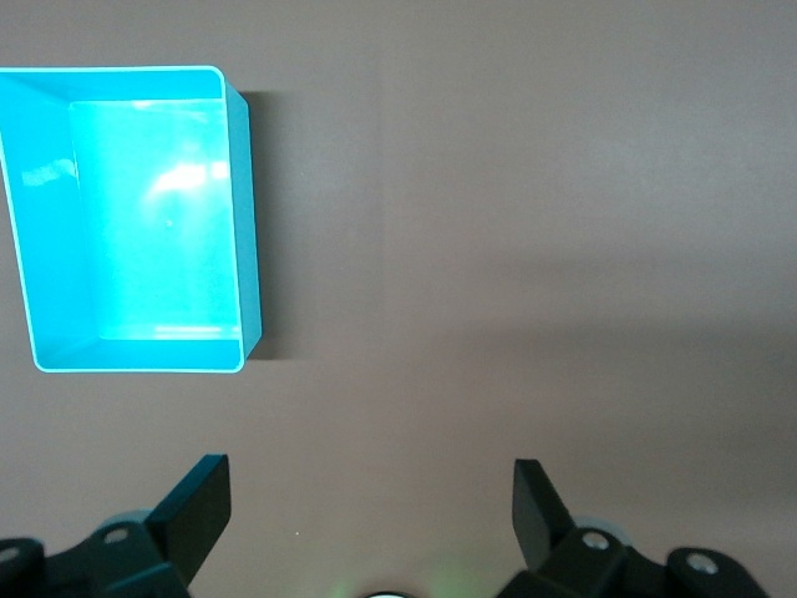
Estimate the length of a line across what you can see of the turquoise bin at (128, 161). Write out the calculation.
Real span ≈ 32.7 cm
Edge pixels: (127, 68), (133, 370)
Span in pixels = √((133 − 127)² + (370 − 68)²) = 302 px
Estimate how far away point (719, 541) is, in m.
0.69
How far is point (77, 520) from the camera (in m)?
0.70
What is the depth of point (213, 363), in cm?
56.3
